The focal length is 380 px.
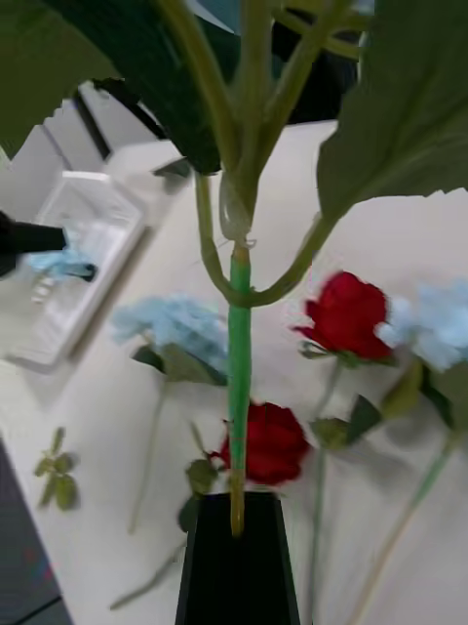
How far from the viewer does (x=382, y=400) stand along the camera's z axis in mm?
336

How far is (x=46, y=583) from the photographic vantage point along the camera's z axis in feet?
5.59

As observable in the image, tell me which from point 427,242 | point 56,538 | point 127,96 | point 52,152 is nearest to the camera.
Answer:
point 427,242

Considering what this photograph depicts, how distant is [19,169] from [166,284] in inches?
72.83

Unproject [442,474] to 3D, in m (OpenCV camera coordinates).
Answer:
(0.162, 0.122, 0.289)

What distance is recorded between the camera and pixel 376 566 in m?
0.29

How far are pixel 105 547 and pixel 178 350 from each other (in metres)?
0.28

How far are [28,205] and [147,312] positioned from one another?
2.02 m

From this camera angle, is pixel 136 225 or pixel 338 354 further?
pixel 136 225

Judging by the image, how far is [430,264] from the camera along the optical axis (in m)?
0.36

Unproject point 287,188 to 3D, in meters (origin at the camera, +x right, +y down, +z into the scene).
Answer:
(0.082, -0.176, 0.540)

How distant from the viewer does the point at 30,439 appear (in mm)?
705

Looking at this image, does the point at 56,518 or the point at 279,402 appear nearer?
the point at 279,402

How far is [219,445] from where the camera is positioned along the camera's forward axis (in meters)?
0.43

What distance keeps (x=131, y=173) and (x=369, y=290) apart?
772mm

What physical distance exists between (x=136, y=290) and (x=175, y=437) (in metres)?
0.30

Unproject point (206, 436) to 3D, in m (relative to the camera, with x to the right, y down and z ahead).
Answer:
(-0.027, 0.143, 0.450)

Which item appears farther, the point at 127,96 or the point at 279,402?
the point at 127,96

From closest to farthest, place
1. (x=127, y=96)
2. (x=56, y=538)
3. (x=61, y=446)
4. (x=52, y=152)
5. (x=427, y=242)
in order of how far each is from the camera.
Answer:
(x=427, y=242), (x=56, y=538), (x=61, y=446), (x=127, y=96), (x=52, y=152)

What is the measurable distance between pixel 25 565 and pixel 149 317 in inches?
80.72

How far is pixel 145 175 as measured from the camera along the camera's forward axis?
2.847 feet

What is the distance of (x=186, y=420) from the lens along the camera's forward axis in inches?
18.82

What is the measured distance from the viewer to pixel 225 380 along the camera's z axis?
43.3 centimetres
